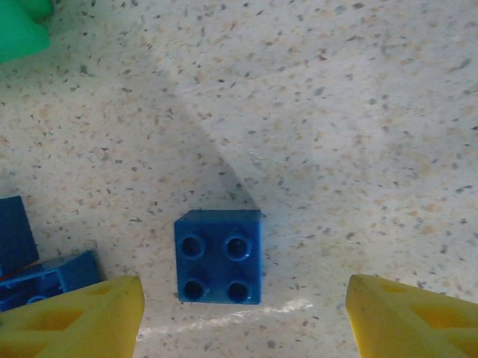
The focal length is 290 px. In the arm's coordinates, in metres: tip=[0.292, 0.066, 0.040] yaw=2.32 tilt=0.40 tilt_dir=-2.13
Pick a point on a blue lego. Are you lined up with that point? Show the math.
Blue lego: pixel (218, 242)
Going straight down, the gripper lands at: (248, 274)
Offset right in the image ≈ -0.011 m
Offset up in the image ≈ 0.012 m
Image right, in the arm's axes = (cos(yaw), sin(yaw)) = (cos(2.32), sin(2.32)) = (-0.681, 0.732)
Image up, in the arm's axes = (-sin(yaw), cos(yaw)) = (-0.732, -0.681)
Move = offset right × image right + offset up × image up = -0.011 × (-0.681, 0.732) + 0.012 × (-0.732, -0.681) = (-0.001, -0.016) m
Goal = tip + move = (0.292, 0.066) + (-0.001, -0.016) = (0.291, 0.050) m
Distance to move = √((-0.001)² + (-0.016)²) = 0.016 m
Lined up (within 0.02 m)? 0.016 < 0.02, so yes
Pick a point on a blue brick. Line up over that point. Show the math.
Blue brick: pixel (57, 276)
Going straight down, the gripper lands at: (248, 274)
Offset right in the image ≈ -0.076 m
Offset up in the image ≈ -0.004 m
Image right, in the arm's axes = (cos(yaw), sin(yaw)) = (cos(2.32), sin(2.32)) = (-0.681, 0.732)
Image up, in the arm's axes = (-sin(yaw), cos(yaw)) = (-0.732, -0.681)
Move = offset right × image right + offset up × image up = -0.076 × (-0.681, 0.732) + (-0.004) × (-0.732, -0.681) = (0.055, -0.053) m
Goal = tip + move = (0.292, 0.066) + (0.055, -0.053) = (0.347, 0.013) m
Distance to move = √(0.055² + (-0.053)²) = 0.076 m
Lined up before moving (within 0.02 m)? 0.076 ≥ 0.02, so no
